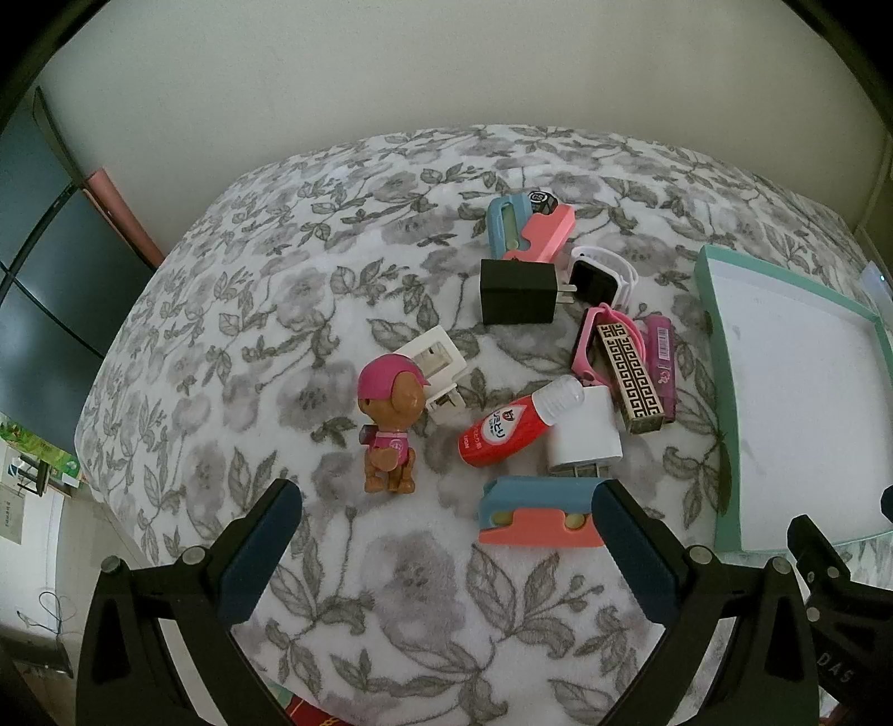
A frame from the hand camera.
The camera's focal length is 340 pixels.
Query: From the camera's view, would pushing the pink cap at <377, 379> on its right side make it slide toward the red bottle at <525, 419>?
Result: No
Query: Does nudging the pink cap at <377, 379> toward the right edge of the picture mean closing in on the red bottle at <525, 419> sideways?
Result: Yes
